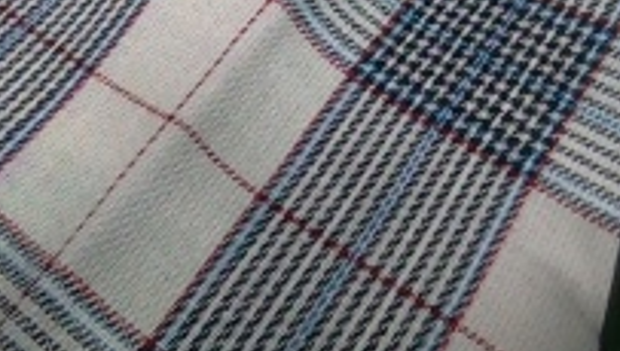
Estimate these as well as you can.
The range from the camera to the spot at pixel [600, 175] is 113 mm.
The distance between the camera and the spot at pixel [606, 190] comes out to 112 mm.
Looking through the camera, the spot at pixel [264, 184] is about 105 mm away.
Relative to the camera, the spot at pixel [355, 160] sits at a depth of 109 mm.
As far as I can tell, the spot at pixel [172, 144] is 105 mm from the camera.
